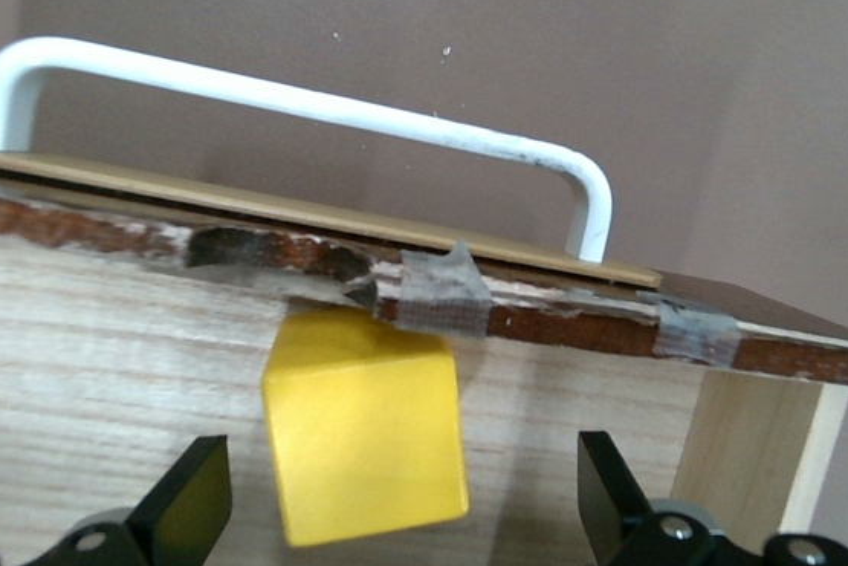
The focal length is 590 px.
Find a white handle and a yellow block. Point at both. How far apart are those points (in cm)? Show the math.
White handle: pixel (9, 84), depth ≈ 13.7 cm
Yellow block: pixel (359, 390), depth ≈ 13.8 cm
Gap in the image plane ≈ 10.9 cm
Depth gap = 13.8 - 13.7 = 0.1 cm
Distance = sqrt(gap in the image plane^2 + depth gap^2) = sqrt(10.9^2 + 0.1^2) = 10.9 cm
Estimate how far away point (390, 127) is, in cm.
15.2
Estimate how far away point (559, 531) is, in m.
0.212
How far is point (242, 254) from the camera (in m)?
0.129
